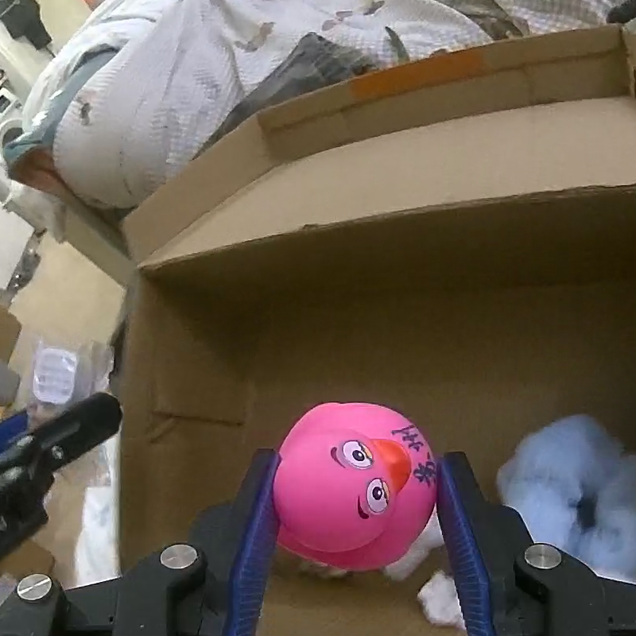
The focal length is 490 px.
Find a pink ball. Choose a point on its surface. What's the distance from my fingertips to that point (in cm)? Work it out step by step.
Where the fingertips would meet: at (366, 476), depth: about 12.9 cm
Pink ball: at (354, 485), depth: about 10.4 cm
Ahead = object depth - fingertip depth = 10.4 - 12.9 = -2.5 cm
Right of the fingertips: about -0.3 cm
Down from the fingertips: about -0.5 cm
Straight-line distance = sqrt(ahead^2 + right^2 + down^2) = sqrt((-2.5)^2 + (-0.3)^2 + (-0.5)^2) = 2.6 cm
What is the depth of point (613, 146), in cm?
17.9
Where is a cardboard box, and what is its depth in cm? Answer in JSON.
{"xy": [474, 241], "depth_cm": 20.7}
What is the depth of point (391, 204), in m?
0.197
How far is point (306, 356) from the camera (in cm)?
32.4
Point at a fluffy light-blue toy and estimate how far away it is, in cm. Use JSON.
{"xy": [584, 495], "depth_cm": 19.4}
